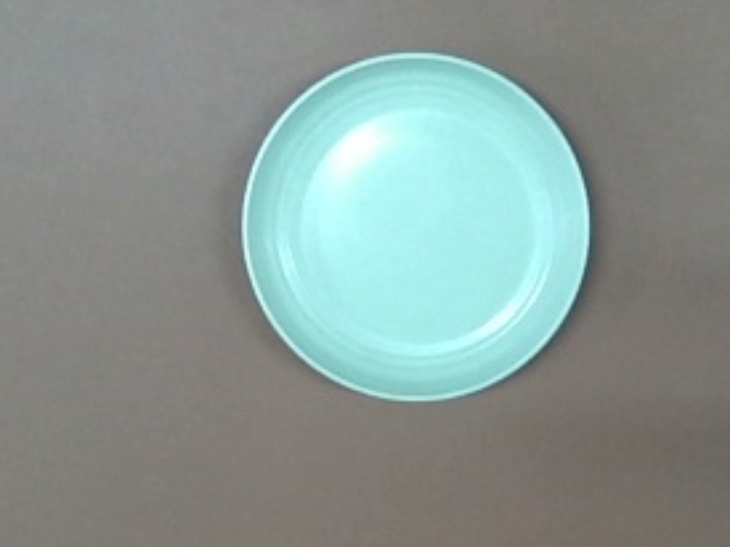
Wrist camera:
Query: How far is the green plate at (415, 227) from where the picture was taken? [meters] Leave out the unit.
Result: 0.615
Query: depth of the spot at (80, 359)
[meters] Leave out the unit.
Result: 0.646
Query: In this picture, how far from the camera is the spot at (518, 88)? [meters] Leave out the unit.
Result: 0.580
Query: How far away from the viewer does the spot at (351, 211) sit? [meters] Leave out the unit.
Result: 0.617
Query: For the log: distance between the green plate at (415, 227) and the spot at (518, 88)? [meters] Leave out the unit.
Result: 0.100
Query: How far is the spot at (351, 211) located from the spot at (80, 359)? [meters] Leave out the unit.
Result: 0.193
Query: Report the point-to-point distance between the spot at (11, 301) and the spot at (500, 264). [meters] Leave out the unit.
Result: 0.300
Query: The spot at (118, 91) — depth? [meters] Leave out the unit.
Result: 0.625
